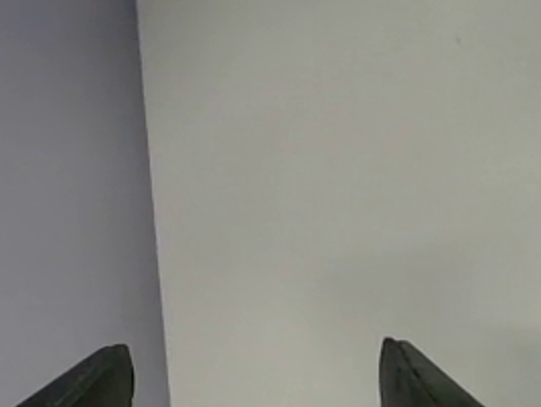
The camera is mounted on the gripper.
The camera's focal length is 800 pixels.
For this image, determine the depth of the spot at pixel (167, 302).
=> 0.692 m
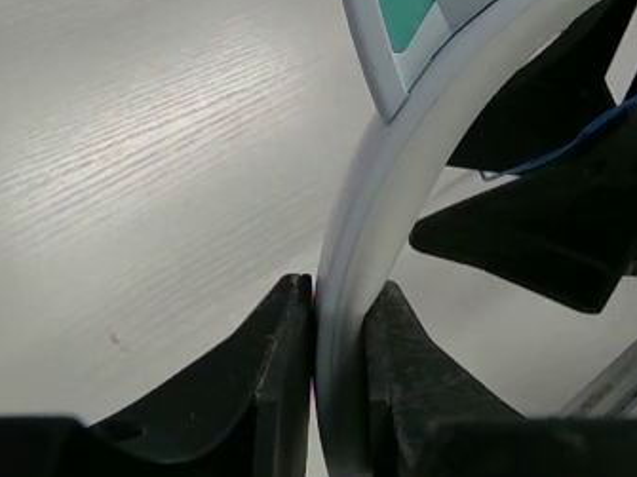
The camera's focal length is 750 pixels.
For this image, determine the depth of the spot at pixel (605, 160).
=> 0.254 m
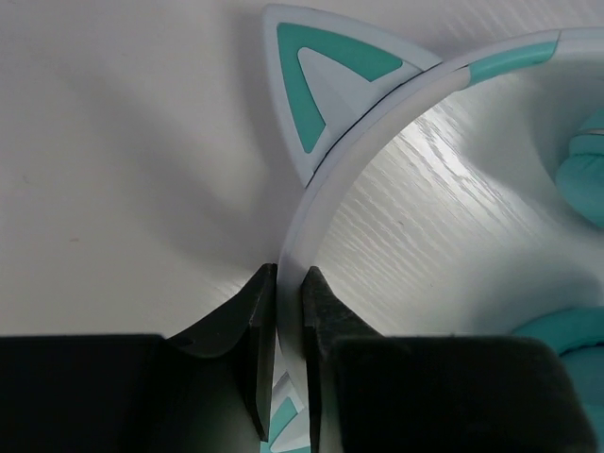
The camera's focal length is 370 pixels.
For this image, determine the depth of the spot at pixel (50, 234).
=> 0.138 m
